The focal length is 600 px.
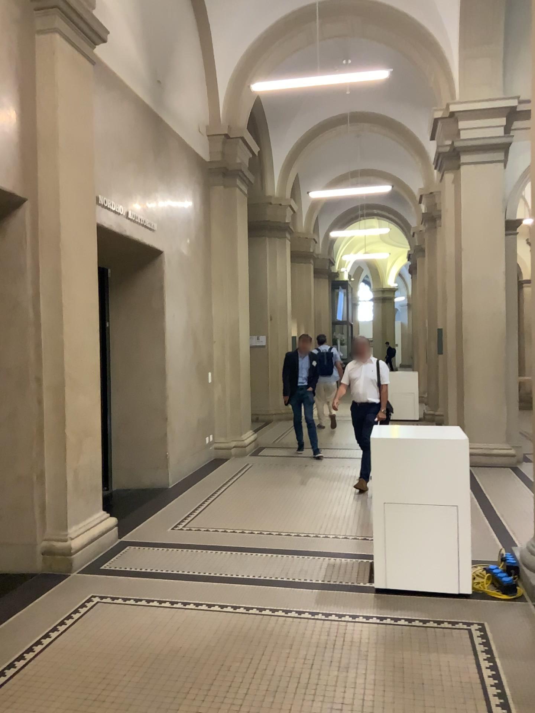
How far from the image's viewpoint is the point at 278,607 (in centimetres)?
362

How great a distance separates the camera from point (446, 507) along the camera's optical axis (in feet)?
12.3

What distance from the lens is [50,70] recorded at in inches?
172

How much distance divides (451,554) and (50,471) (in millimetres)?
2826

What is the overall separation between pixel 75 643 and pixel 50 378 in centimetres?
185

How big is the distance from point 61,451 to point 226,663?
2055 millimetres

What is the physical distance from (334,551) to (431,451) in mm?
1290

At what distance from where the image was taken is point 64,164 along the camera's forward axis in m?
4.39

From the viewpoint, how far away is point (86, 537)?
4664 mm

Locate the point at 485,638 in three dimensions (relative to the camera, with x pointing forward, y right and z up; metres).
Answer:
(3.18, 1.16, -1.54)

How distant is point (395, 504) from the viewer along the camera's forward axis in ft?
12.6

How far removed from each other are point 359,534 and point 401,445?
1359 mm

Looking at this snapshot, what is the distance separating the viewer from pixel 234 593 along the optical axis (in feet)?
12.5

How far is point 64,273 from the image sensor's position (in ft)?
14.4

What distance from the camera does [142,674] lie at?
2924 millimetres

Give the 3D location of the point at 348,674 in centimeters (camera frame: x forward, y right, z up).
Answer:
(290, 40, -158)

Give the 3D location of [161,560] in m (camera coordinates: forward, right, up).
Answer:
(4.41, -0.78, -1.56)
